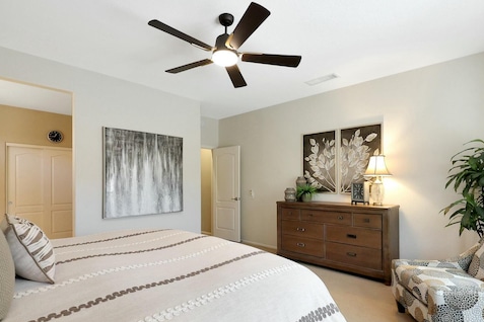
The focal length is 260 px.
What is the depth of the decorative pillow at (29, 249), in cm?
111.8
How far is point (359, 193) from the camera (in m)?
3.615
